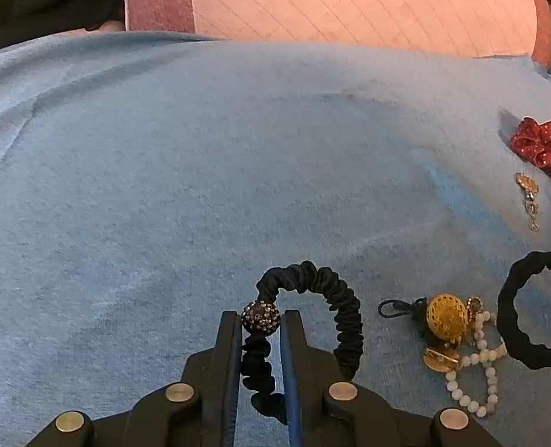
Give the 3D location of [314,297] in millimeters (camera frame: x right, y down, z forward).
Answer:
(21, 39, 189)

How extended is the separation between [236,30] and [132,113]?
0.249 meters

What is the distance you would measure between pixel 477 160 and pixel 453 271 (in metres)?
0.141

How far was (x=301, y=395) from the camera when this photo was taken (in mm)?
79

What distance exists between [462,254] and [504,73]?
0.444 m

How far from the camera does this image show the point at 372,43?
0.486 meters

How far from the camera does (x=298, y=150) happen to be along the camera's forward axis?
26.8 cm

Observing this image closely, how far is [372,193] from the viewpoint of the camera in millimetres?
243

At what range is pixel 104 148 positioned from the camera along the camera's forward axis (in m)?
0.254

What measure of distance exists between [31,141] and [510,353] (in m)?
0.362

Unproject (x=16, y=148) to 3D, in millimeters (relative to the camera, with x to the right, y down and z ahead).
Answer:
(-223, -66, 247)

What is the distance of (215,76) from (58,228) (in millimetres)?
224

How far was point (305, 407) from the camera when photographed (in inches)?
2.96

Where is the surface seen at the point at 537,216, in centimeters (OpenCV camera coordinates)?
(22.5, -0.7, 24.9)

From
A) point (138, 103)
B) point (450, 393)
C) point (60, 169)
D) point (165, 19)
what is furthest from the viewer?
point (165, 19)

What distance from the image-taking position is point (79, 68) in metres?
0.340

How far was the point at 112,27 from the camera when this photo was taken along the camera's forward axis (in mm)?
453

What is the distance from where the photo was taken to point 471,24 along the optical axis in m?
0.478

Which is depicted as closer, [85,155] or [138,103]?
[85,155]

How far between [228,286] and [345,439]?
127 mm

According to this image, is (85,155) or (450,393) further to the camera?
(85,155)

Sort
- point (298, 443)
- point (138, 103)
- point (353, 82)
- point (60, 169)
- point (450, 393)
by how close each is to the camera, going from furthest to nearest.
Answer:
point (353, 82) > point (138, 103) > point (60, 169) > point (450, 393) > point (298, 443)
